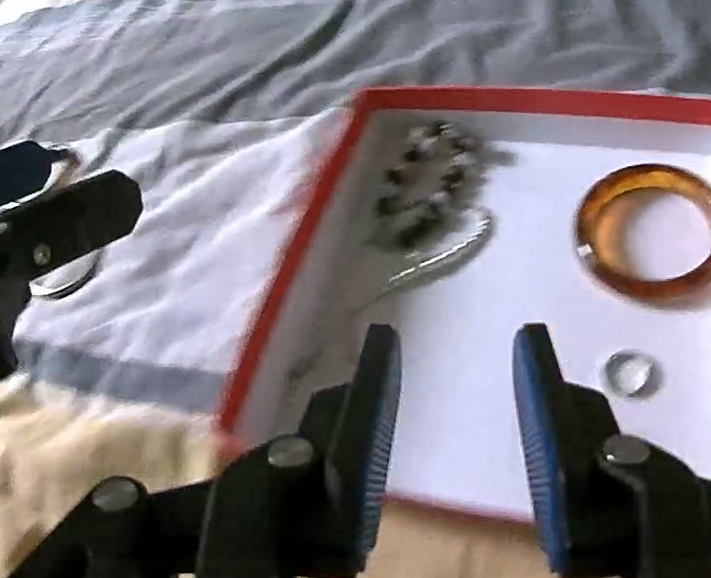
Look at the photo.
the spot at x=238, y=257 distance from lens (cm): 32.3
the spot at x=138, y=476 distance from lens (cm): 26.6
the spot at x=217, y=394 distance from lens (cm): 27.9
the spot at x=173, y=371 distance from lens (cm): 29.3
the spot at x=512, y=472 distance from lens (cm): 22.6
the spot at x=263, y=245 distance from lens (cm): 32.2
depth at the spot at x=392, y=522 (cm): 22.6
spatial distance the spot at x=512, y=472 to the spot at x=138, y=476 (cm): 17.6
